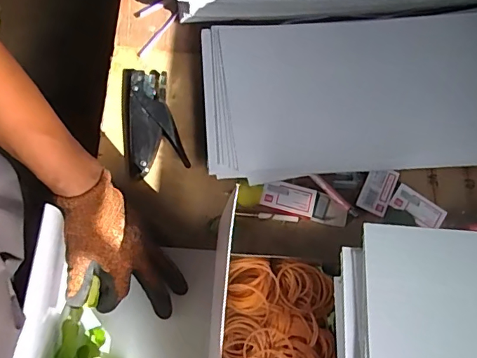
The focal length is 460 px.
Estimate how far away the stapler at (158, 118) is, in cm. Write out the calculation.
Edges: (123, 70), (147, 175)
Physical size ≈ 14.5 cm
Size in the image = √((147 - 123)² + (175 - 70)²) = 108 px
Distance from the camera = focal length × physical size / size in the image = 460 × 14.5 / 108 = 61.8 cm
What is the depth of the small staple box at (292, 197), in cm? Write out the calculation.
Edges: (262, 191), (314, 204)
Physical size ≈ 6.9 cm
Size in the image = √((314 - 262)² + (204 - 191)²) = 54 px
Distance from the camera = focal length × physical size / size in the image = 460 × 6.9 / 54 = 58.8 cm
